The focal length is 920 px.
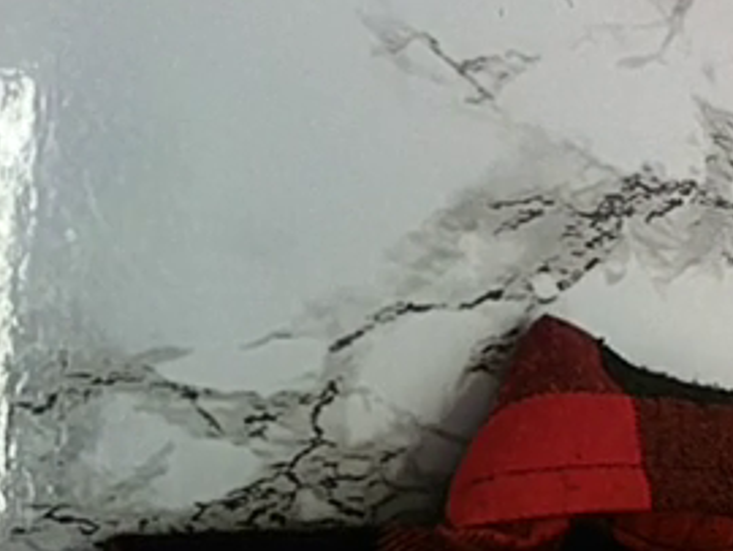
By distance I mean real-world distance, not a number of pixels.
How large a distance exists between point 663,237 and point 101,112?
0.387ft

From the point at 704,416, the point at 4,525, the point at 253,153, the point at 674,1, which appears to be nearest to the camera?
the point at 4,525

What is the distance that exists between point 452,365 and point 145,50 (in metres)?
0.07

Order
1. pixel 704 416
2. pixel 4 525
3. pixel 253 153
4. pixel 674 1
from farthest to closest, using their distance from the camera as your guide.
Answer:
pixel 674 1
pixel 704 416
pixel 253 153
pixel 4 525

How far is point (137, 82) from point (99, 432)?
0.05 meters

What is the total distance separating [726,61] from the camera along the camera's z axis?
0.20 meters

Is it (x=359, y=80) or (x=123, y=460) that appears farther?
(x=359, y=80)

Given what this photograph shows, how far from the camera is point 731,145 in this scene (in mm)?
201

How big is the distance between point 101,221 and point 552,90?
0.09 meters

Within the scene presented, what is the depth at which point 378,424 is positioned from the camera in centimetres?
14.7

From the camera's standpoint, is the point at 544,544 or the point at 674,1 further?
the point at 674,1

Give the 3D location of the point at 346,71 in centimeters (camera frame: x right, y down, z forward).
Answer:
(-0.3, -3.3, 14.7)

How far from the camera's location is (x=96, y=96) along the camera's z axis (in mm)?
125

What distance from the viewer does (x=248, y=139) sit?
138 mm

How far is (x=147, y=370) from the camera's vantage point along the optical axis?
0.13 m

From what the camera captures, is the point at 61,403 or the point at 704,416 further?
the point at 704,416

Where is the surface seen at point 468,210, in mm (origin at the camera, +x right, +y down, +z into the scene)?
(18, -11, 159)

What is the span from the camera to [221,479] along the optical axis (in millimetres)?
132

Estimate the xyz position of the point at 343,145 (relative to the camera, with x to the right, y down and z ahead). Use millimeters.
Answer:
(-4, -21, 146)

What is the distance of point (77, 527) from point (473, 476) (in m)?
0.06

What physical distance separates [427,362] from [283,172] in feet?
0.13

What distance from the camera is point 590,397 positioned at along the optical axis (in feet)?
0.48

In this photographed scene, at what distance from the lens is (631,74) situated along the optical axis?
184 mm
